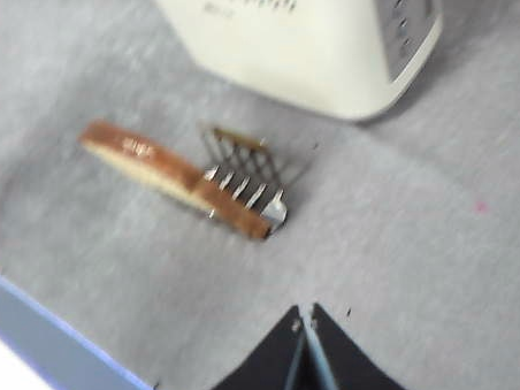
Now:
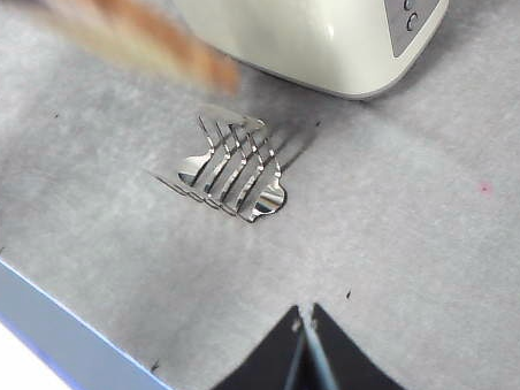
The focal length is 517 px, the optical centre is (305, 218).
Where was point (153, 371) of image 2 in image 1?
[155, 389]
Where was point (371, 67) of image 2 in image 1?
[368, 91]
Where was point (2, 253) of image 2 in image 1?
[4, 273]
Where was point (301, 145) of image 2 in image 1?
[301, 166]
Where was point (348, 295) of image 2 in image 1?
[348, 313]
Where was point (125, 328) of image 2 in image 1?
[127, 349]
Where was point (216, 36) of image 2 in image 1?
[217, 62]
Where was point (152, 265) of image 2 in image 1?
[153, 285]
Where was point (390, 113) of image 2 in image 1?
[386, 135]
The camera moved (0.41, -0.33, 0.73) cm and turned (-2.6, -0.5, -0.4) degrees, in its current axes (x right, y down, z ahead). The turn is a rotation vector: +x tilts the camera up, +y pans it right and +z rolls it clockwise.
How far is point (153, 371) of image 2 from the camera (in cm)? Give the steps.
In image 1: (155, 389)
Lens distortion: small
With the camera's turn undone = (155, 389) rotated by (2.6, 0.5, 0.4) degrees = (161, 362)
Shift in y = 362 - 371 = -9 px, too small to triangulate
Depth ≈ 40.4 cm
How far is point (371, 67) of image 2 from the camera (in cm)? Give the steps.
In image 1: (368, 91)
Lens distortion: small
With the camera's turn undone = (368, 91) rotated by (2.6, 0.5, 0.4) degrees = (374, 66)
Shift in x = 374 - 371 = 3 px, too small to triangulate
Depth ≈ 41.0 cm
